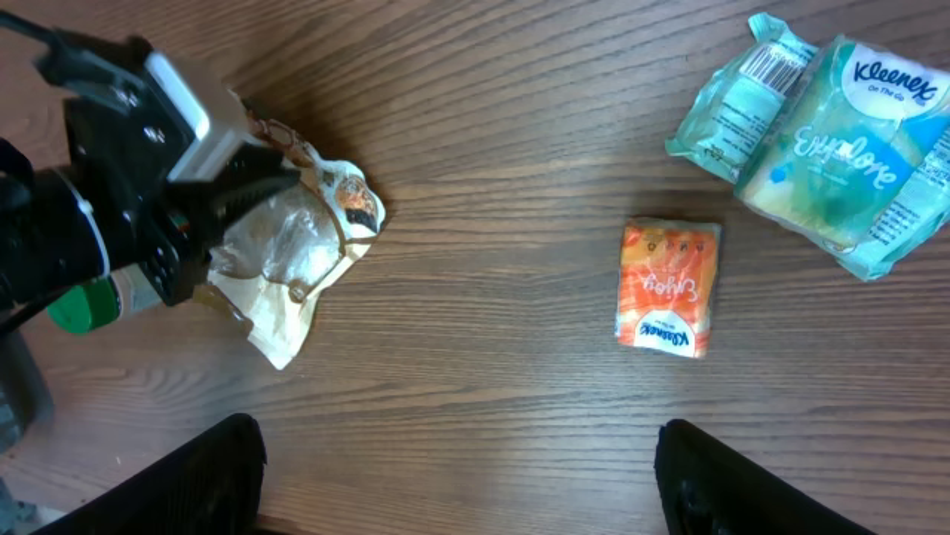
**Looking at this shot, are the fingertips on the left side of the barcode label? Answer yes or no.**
yes

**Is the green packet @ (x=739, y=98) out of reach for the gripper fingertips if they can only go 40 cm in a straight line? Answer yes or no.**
no

